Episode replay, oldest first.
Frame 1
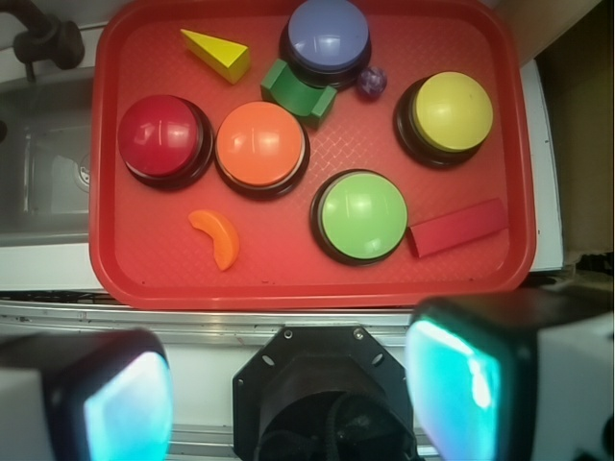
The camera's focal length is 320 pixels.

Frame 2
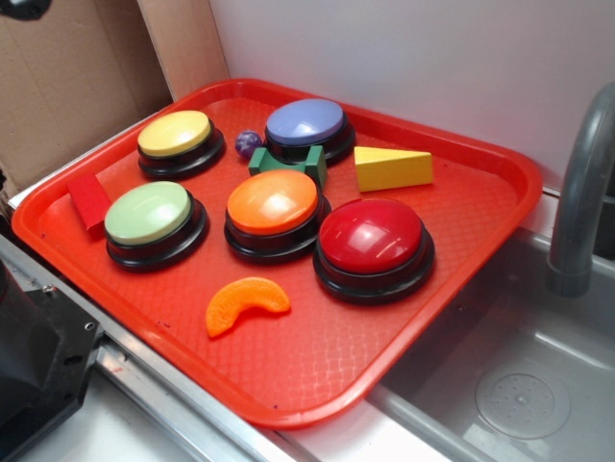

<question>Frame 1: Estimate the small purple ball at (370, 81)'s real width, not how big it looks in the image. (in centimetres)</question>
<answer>2.5 cm.</answer>
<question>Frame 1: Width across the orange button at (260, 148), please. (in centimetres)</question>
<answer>7.0 cm.</answer>
